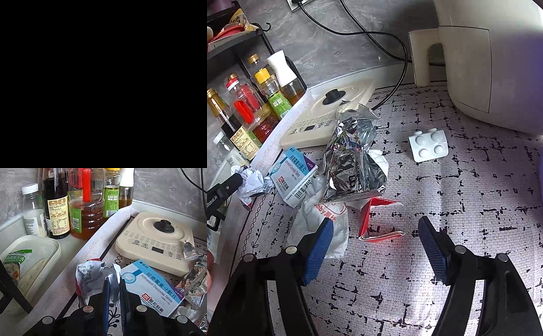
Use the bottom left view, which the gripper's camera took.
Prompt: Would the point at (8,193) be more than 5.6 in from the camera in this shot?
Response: yep

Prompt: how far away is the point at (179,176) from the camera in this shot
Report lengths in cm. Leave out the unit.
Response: 29

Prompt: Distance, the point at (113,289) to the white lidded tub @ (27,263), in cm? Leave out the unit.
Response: 17

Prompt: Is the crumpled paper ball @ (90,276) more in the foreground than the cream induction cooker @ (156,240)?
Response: yep

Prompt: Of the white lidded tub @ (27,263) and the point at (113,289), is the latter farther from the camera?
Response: nope

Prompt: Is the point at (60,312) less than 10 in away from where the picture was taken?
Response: yep

